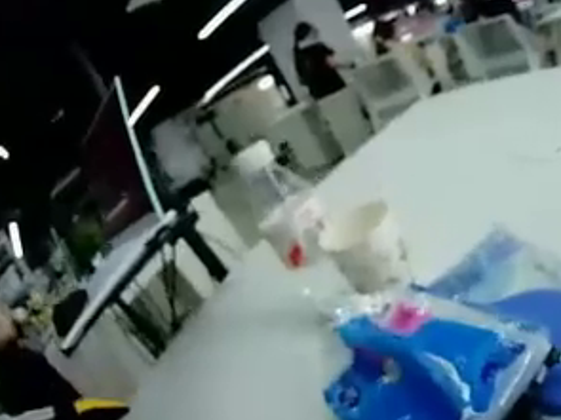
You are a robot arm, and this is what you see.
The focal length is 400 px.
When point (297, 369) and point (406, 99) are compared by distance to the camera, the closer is point (297, 369).
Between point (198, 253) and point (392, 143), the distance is 458mm.
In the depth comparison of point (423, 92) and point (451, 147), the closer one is point (451, 147).
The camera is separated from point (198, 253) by 799mm.
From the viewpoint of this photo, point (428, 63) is 2736mm away.
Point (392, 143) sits 836mm from the camera.
